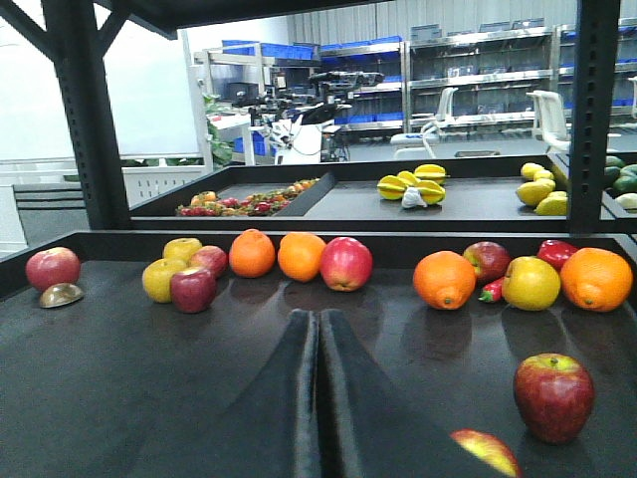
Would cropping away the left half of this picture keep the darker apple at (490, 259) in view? yes
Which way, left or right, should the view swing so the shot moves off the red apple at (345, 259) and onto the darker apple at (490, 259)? right
